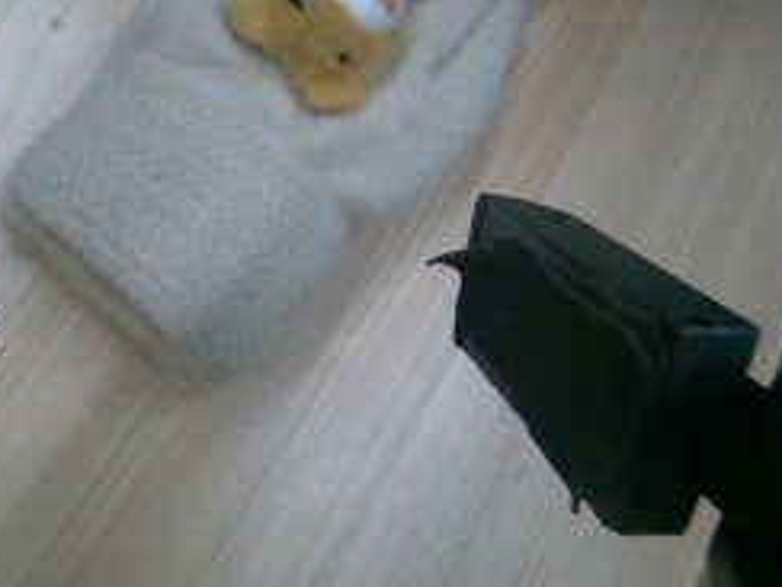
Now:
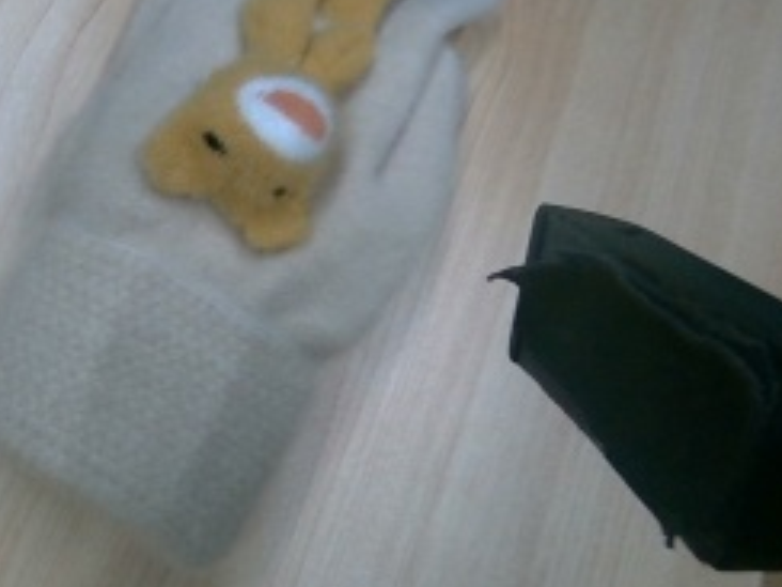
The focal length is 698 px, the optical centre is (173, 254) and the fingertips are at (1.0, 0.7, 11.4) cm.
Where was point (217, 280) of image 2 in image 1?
[274, 125]
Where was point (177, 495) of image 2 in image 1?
[207, 303]
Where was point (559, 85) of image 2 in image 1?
[611, 50]
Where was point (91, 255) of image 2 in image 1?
[165, 80]
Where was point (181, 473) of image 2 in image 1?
[213, 283]
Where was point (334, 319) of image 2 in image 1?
[373, 186]
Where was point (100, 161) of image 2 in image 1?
[186, 4]
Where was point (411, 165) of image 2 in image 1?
[465, 72]
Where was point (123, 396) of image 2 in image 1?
[174, 203]
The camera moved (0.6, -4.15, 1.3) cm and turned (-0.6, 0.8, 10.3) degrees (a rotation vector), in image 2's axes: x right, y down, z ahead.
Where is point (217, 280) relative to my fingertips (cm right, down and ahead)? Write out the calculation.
Match in image 1: (274, 125)
Lens distortion: small
Without the rotation = (274, 125) rotated by (0.6, -0.8, -10.3) degrees = (239, 103)
Disparity in y = 103 - 280 = -177 px
Pixels from centre = 103 - 254 = -151 px
Depth = (focal length * move down - pixels from centre * move ahead) / disparity = (698 * (-4.15) - (-151) * 1.3) / (-177) = (-2896.7 - (-196.3)) / (-177) = -2700.4 / (-177) = 15.3 cm
Right of the camera = (x - centre x) * depth / focal length = (217 - 173) * 15.3 / 698 = 1.0 cm
Down from the camera = (y - centre y) * depth / focal length = (280 - 254) * 15.3 / 698 = 0.6 cm
Offset = (right, down, depth) - fingertips = (1.0, 0.6, 15.3) - (1.0, 0.7, 11.4) = (0.0, -0.1, 3.9) cm
Is that point where the fingertips would close? no
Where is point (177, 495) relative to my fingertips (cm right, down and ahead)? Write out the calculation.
Match in image 1: (207, 303)
Lens distortion: small
Without the rotation = (207, 303) rotated by (0.6, -0.8, -10.3) degrees = (205, 290)
Disparity in y = 290 - 495 = -205 px
Pixels from centre = 290 - 254 = 36 px
Depth = (focal length * move down - pixels from centre * move ahead) / disparity = (698 * (-4.15) - 36 * 1.3) / (-205) = (-2896.7 - 46.8) / (-205) = -2943.5 / (-205) = 14.4 cm
Right of the camera = (x - centre x) * depth / focal length = (177 - 173) * 14.4 / 698 = 0.1 cm
Down from the camera = (y - centre y) * depth / focal length = (495 - 254) * 14.4 / 698 = 5.0 cm
Offset = (right, down, depth) - fingertips = (0.1, 5.0, 14.4) - (1.0, 0.7, 11.4) = (-0.9, 4.3, 3.0) cm
Is that point where the fingertips would close? no
